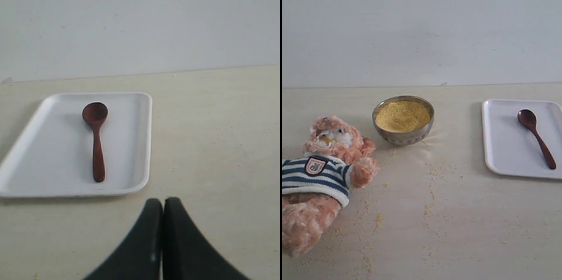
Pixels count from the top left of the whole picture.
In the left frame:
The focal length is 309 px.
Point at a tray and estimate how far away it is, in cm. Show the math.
Pixel: (47, 162)
Endpoints: (12, 146), (150, 144)
Size in pixels = sqrt((150 - 12)**2 + (146 - 144)**2) = 138 px
Actual size ~ 19.8 cm
Depth = focal length * actual size / size in pixels = 309 * 19.8 / 138 = 44.3 cm
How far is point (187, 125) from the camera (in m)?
0.507
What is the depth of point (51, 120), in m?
0.518
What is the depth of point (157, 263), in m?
0.077
